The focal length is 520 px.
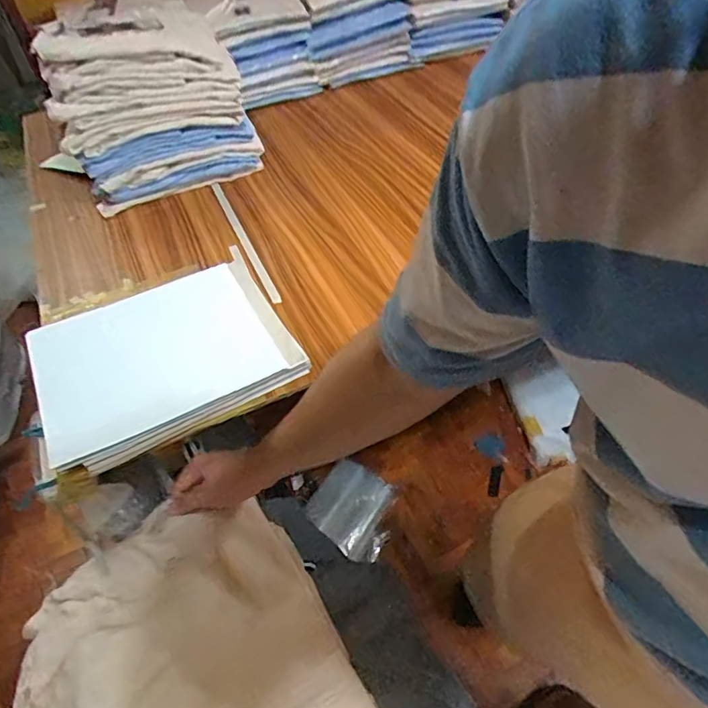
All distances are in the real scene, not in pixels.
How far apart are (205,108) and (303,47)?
1.104 ft

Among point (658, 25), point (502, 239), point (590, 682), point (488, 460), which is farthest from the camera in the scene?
point (488, 460)

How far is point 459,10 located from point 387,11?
164 mm

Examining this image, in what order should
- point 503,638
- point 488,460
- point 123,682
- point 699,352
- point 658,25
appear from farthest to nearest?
point 488,460
point 503,638
point 123,682
point 699,352
point 658,25

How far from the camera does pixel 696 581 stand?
0.993 feet

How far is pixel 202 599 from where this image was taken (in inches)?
24.83

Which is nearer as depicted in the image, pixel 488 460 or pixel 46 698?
pixel 46 698

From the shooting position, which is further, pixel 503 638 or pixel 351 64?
pixel 503 638

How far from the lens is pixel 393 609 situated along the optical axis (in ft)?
2.454

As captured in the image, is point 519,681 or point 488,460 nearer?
point 519,681

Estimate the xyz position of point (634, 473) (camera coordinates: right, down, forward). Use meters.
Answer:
(0.153, 0.065, 0.290)

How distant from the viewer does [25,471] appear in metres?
1.374

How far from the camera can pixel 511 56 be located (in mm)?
233

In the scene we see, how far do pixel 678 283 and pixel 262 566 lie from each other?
61.3 cm

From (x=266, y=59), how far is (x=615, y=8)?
89.7cm

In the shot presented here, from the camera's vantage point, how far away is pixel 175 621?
61.0 cm

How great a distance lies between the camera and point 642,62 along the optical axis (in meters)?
0.195

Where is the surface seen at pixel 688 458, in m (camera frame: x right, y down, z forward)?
(0.164, 0.051, 0.260)

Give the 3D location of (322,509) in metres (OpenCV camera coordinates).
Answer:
(-0.081, 0.385, 1.278)

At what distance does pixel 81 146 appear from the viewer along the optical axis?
702mm

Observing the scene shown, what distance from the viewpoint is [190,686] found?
575mm

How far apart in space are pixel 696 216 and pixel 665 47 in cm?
6.1

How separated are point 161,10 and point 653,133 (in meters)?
0.816
